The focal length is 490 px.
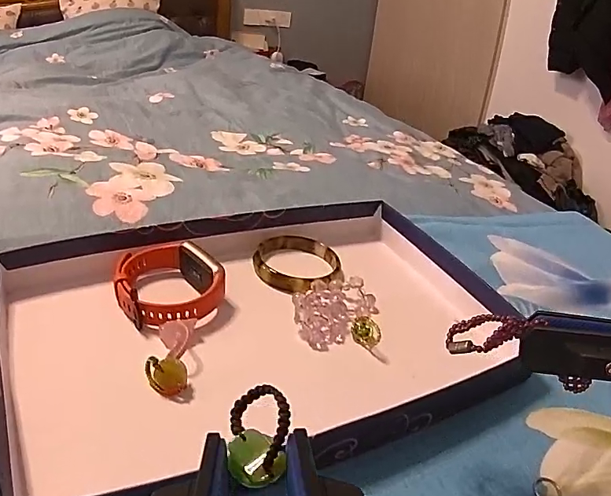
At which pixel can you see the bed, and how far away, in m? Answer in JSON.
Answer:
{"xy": [106, 130], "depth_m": 0.769}

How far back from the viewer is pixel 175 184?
22.91 inches

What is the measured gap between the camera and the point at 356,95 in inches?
107.82

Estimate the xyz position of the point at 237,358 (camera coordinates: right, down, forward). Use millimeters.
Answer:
(-37, 60, 258)

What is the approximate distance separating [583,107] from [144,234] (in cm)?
179.7

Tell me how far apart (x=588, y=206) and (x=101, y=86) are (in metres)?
1.618

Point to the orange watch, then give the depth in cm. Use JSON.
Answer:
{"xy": [170, 288], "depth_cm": 30.2}

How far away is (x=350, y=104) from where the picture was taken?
4.012 feet

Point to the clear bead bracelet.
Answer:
(331,314)

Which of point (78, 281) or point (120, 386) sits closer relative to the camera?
point (120, 386)

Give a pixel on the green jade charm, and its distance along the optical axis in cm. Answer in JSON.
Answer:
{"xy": [253, 464], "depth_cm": 11.7}

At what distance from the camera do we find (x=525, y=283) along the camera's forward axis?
1.276 ft

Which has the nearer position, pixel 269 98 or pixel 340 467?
pixel 340 467

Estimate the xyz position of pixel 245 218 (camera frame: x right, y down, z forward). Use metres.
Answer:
(-0.042, -0.022, 0.343)

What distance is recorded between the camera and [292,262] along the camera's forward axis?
35.2 cm

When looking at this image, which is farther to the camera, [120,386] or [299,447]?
[120,386]

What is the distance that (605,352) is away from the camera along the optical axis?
154 millimetres

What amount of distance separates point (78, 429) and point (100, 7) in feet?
6.470

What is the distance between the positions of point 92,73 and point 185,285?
4.158 feet

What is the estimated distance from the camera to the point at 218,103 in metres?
1.099

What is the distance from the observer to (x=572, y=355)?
16.2cm

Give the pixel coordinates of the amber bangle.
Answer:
(296, 263)
